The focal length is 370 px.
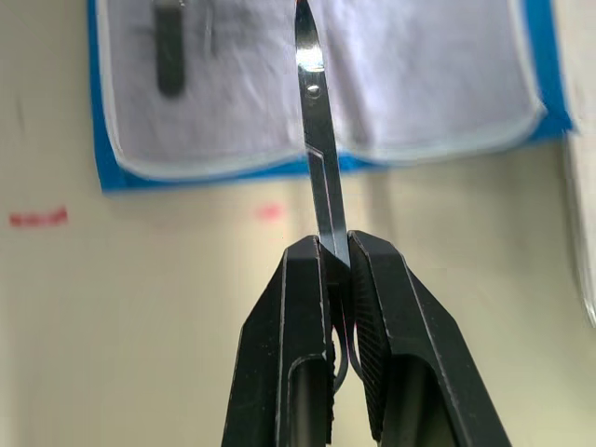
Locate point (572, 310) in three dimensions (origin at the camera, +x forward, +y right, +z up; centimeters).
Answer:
(18.3, 13.9, -4.6)

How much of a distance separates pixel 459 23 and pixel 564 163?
0.294 ft

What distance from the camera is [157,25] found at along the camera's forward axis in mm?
145

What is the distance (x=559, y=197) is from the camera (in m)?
0.181

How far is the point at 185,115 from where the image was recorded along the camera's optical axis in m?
0.146

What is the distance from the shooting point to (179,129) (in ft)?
0.478

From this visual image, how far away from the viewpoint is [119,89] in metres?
0.142

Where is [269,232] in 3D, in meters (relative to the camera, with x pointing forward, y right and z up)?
(0.156, -0.012, -0.005)

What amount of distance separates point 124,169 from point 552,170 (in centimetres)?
19.9

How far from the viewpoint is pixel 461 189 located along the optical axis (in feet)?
0.570

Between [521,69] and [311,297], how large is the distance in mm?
153

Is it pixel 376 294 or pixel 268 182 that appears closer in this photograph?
pixel 376 294

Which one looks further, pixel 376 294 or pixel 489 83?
pixel 489 83

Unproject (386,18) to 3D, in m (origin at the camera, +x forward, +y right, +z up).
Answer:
(0.148, 0.036, 0.082)

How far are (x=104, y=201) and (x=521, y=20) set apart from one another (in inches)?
7.61

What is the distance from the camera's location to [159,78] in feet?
0.475

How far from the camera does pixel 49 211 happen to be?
0.145m

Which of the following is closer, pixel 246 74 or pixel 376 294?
pixel 376 294

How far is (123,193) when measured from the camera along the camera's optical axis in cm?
14.8

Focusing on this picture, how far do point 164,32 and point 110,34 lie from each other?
20mm
